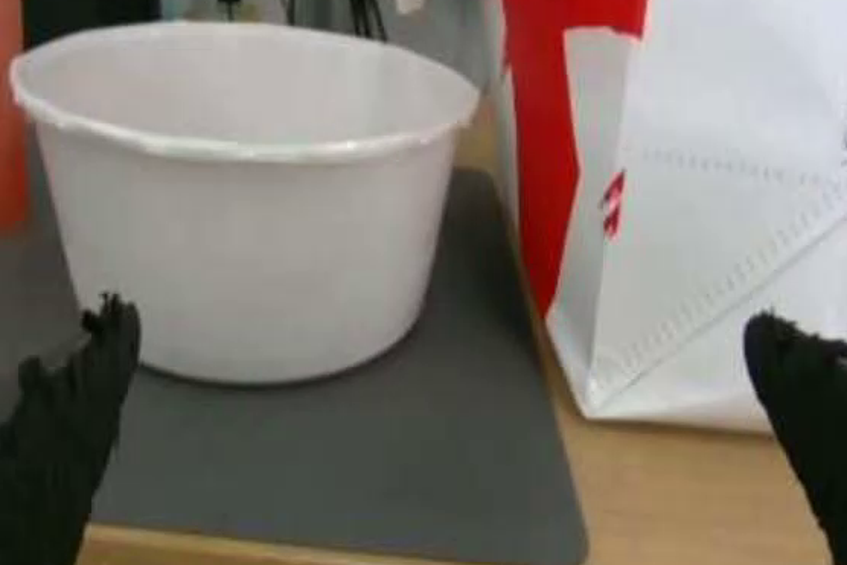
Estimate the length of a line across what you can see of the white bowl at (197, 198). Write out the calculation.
Actual size ≈ 17.7 cm
Edges: (51, 185), (439, 221)
Size in pixels = √((439 − 51)² + (221 − 185)²) = 390 px
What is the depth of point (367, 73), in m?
0.464
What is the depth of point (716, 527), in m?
0.300
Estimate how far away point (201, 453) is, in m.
0.306
